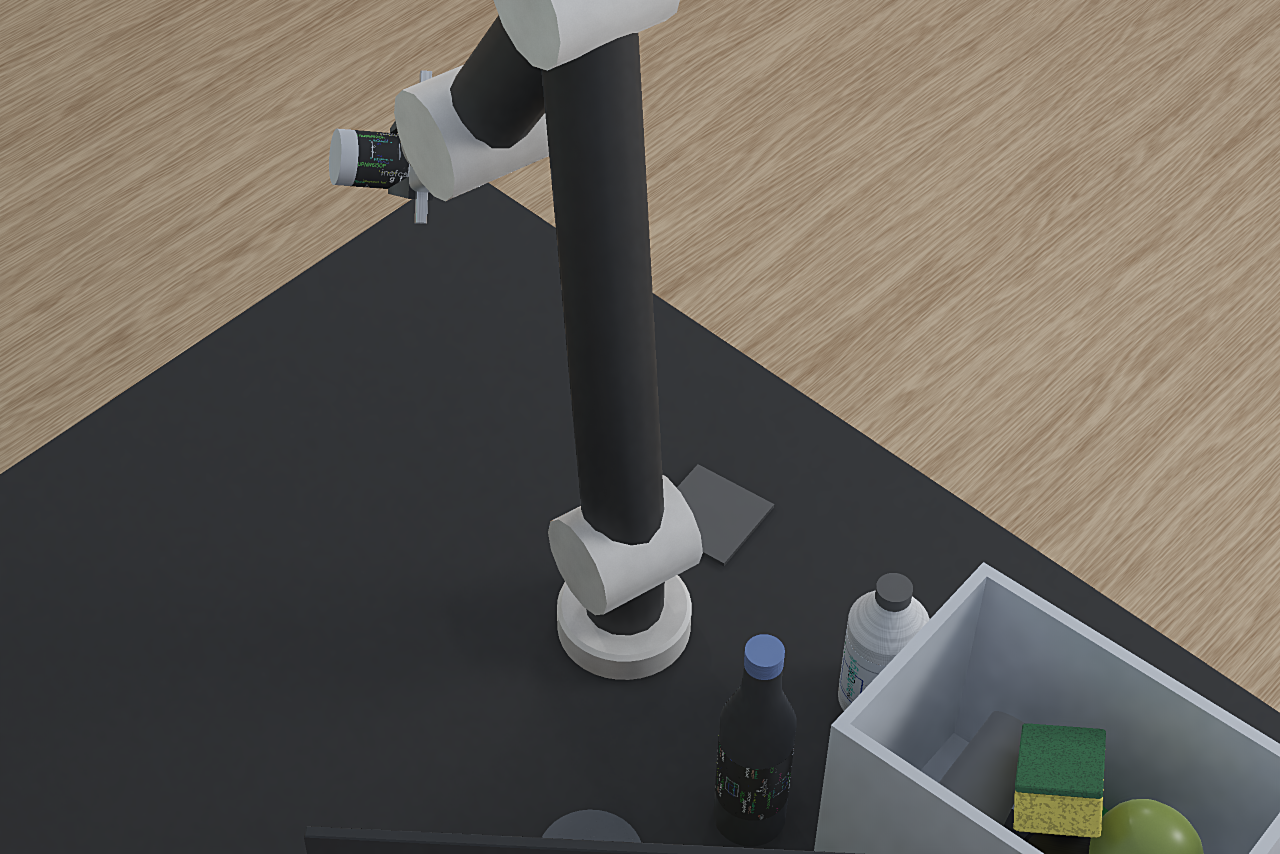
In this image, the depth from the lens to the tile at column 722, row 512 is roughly 2.06 meters.
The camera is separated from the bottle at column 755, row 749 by 1.72 meters.
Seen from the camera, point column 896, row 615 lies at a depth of 1.82 meters.
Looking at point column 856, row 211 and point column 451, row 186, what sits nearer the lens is point column 451, row 186.
